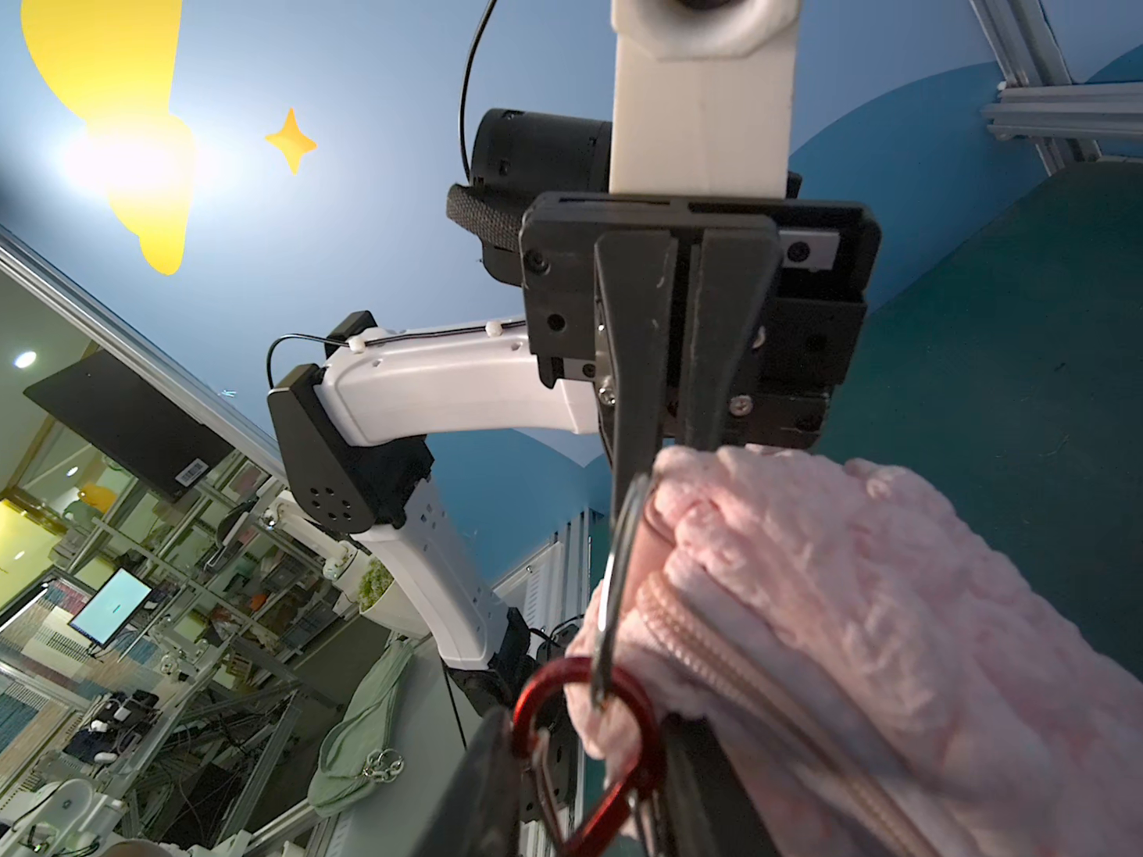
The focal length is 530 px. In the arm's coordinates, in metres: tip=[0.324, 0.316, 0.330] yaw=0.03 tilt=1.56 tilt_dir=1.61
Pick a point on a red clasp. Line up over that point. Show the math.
Red clasp: pixel (582, 848)
Going straight down, the gripper lands: below the picture
Offset right in the picture: about -0.004 m
Offset up in the picture: about -0.011 m (measured in the arm's xy plane; from this camera angle, the point appears above the landing spot)
Picture right, in the arm's axes = (cos(yaw), sin(yaw)) = (cos(0.03), sin(0.03)) = (1.000, 0.030)
Picture up, in the arm's axes = (-sin(yaw), cos(yaw)) = (-0.030, 1.000)
Move = offset right * picture right + offset up * picture up = -0.004 * (1.000, 0.030) + (-0.011) * (-0.030, 1.000) = (-0.004, -0.011) m
Target = tip + move = (0.324, 0.316) + (-0.004, -0.011) = (0.320, 0.305) m
Length of the move = sqrt((-0.004)^2 + (-0.011)^2) = 0.012 m
Lined up before the move (within 0.02 m)? 0.012 < 0.02, so yes
